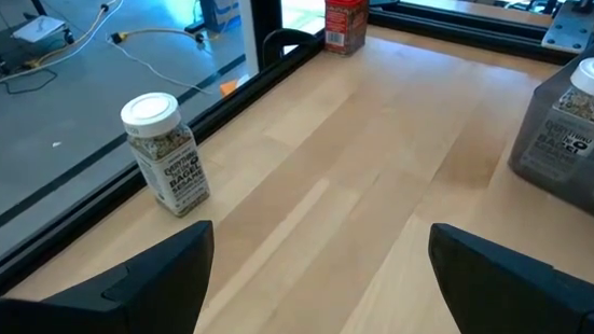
Q1. What's the front-to-back distance from the white-lidded jar located at (166, 153) to the red packet located at (345, 18), relative to the camera?
A1. About 22.2 centimeters.

Q2. What's the front-to-back distance from the spot at pixel (353, 333) to the spot at pixel (69, 235), relative to the camera?
A2. About 5.8 centimeters.

Q3. What's the front-to-back distance from the spot at pixel (100, 278) to the spot at pixel (579, 123), relative to the camera?
A3. About 22.5 centimeters.

Q4. If I drew a straight line from the white-lidded jar located at (166, 153) to the red packet located at (345, 18), how long would it be?
A4. About 34.5 centimeters.

Q5. Tell me how far into the scene the spot at pixel (175, 182) sits, measured from the camera.
A5. About 30.0 centimeters.

Q6. Let me know the depth of the spot at pixel (323, 307).
A6. About 26.1 centimeters.

Q7. Straight-line distance, the spot at pixel (353, 333) to the spot at pixel (323, 307)?
A7. About 2.7 centimeters.

Q8. How far is the spot at pixel (235, 289) from where the picture was taken?
A8. About 27.3 centimeters.

